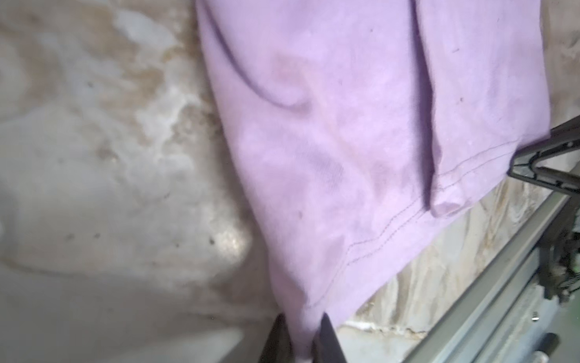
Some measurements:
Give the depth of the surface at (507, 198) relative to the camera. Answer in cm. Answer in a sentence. The distance from the camera to the surface at (507, 198) is 19.6 cm.
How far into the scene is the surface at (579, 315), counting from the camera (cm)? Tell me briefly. The surface at (579, 315) sits 38.6 cm from the camera.
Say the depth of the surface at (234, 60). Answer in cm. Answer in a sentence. The distance between the lens and the surface at (234, 60) is 7.4 cm.
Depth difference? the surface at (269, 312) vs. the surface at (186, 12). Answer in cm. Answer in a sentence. Along the viewing axis, the surface at (269, 312) lies beyond the surface at (186, 12) by 2.6 cm.
